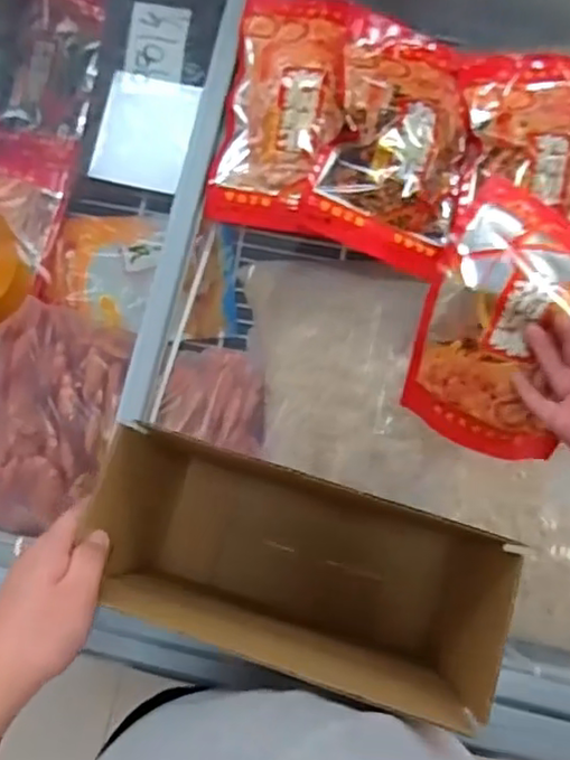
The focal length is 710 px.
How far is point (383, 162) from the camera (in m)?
0.711
